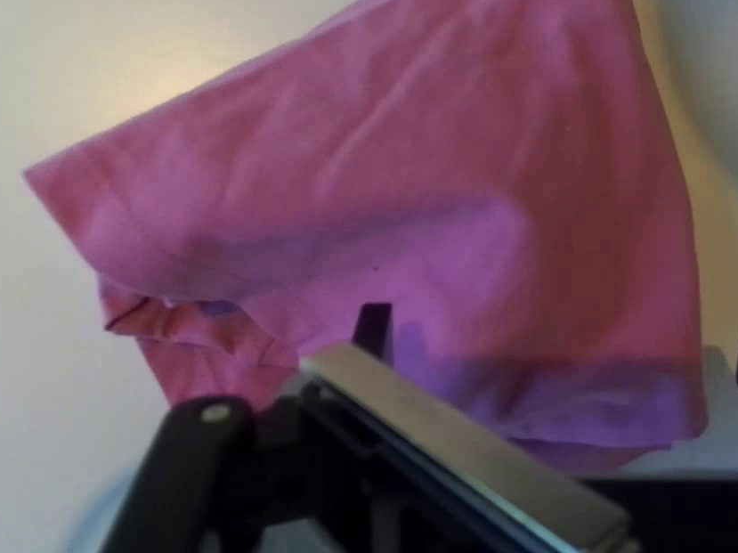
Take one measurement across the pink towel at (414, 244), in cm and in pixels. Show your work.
True size ≈ 18.2 cm
Opposite edges: (110, 331), (679, 170)
Size in pixels = √((679 - 110)² + (331 - 170)²) = 591 px
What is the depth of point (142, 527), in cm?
7.9
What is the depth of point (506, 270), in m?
0.175
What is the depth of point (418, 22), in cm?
19.7
